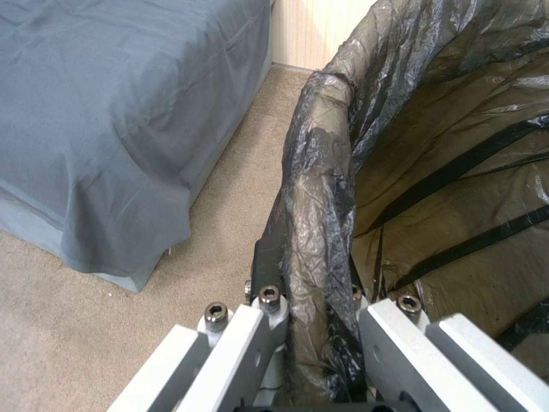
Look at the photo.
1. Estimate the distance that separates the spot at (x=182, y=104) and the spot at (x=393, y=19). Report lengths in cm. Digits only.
42.8
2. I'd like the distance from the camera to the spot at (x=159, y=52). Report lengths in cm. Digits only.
49.3
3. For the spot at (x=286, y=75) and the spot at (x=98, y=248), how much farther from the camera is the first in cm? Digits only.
63.0
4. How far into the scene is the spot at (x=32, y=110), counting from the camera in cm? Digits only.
39.8
